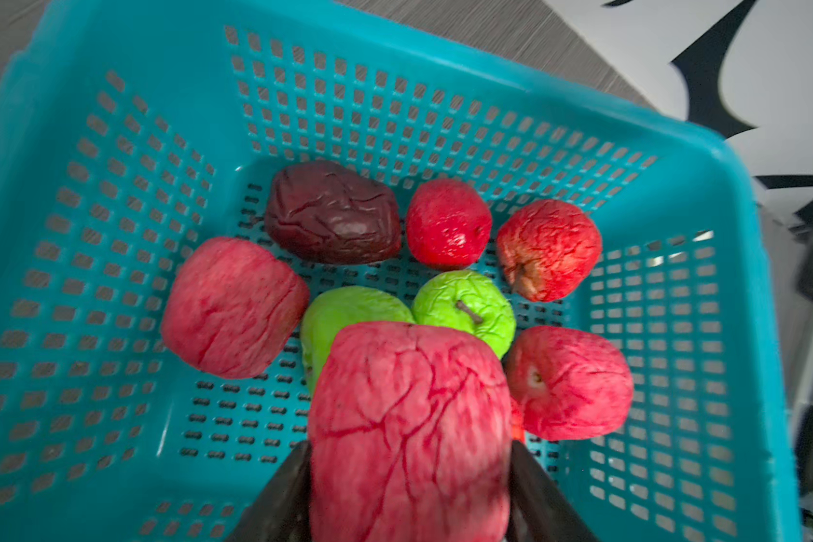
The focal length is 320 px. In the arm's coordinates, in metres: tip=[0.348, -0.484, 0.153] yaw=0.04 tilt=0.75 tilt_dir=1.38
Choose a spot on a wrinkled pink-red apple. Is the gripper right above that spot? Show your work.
Wrinkled pink-red apple: pixel (408, 452)
Spot straight below the gripper: (400, 464)
Gap right in the picture ≈ -0.004 m
Gap up in the picture ≈ 0.008 m
Picture right, in the arm's axes = (cos(yaw), sin(yaw)) = (cos(0.04), sin(0.04)) = (0.999, 0.040)
Picture up, in the arm's axes = (-sin(yaw), cos(yaw)) = (-0.040, 0.999)
Move = gap right × picture right + gap up × picture up = -0.004 × (0.999, 0.040) + 0.008 × (-0.040, 0.999) = (-0.004, 0.008) m
Target = tip + move = (0.348, -0.484) + (-0.004, 0.008) = (0.344, -0.476) m
Length of the move = √((-0.004)² + 0.008²) = 0.009 m
Lined up (within 0.02 m)? 0.009 < 0.02, so yes
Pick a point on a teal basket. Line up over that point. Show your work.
Teal basket: pixel (82, 252)
Spot straight below the gripper: (400, 464)
Gap right in the picture ≈ -0.127 m
Gap up in the picture ≈ 0.071 m
Picture right, in the arm's axes = (cos(yaw), sin(yaw)) = (cos(0.04), sin(0.04)) = (0.999, 0.040)
Picture up, in the arm's axes = (-sin(yaw), cos(yaw)) = (-0.040, 0.999)
Move = gap right × picture right + gap up × picture up = -0.127 × (0.999, 0.040) + 0.071 × (-0.040, 0.999) = (-0.130, 0.066) m
Target = tip + move = (0.348, -0.484) + (-0.130, 0.066) = (0.218, -0.418) m
Length of the move = √((-0.130)² + 0.066²) = 0.146 m
Lined up before the move (within 0.02 m)? 0.146 ≥ 0.02, so no
